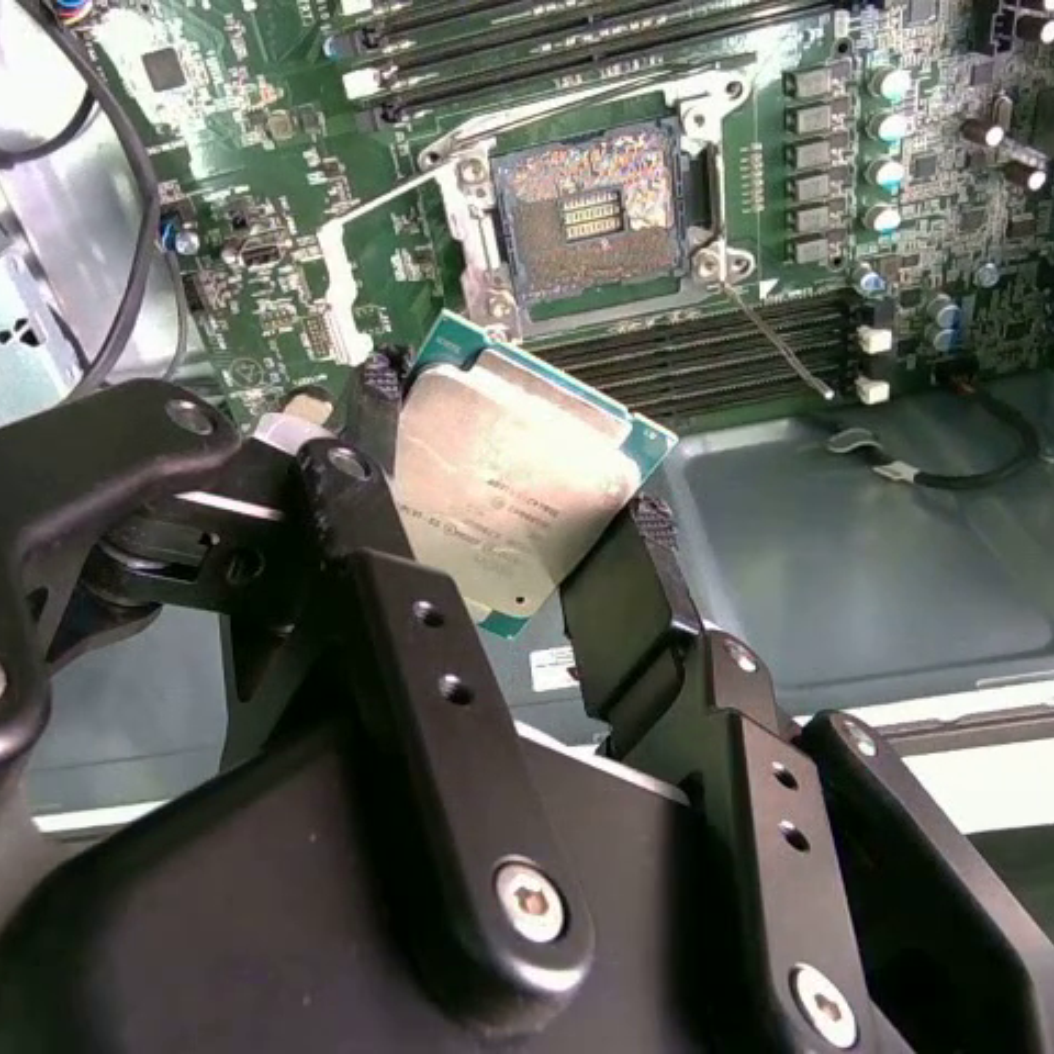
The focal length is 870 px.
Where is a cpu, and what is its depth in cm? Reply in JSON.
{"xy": [514, 488], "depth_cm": 14.8}
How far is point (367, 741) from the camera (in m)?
0.078
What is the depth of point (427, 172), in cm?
26.2
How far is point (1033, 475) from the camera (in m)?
0.273
